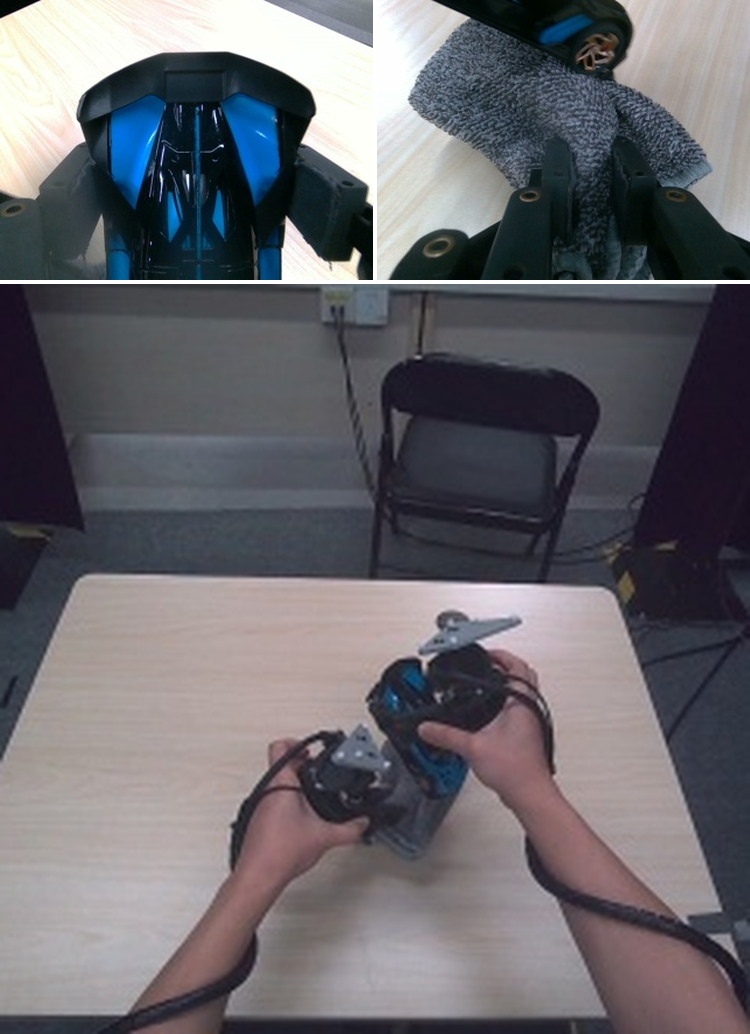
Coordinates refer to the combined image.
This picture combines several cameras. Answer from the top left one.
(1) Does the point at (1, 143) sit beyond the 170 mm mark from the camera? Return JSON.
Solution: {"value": true}
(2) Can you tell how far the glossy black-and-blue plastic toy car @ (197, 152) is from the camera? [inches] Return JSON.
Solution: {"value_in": 3.0}
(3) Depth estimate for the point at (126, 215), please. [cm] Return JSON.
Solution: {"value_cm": 7.5}
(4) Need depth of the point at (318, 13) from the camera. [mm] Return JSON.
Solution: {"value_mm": 1655}
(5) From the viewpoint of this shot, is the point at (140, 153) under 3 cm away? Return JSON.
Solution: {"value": false}
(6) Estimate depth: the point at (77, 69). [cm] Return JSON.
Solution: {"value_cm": 32.4}
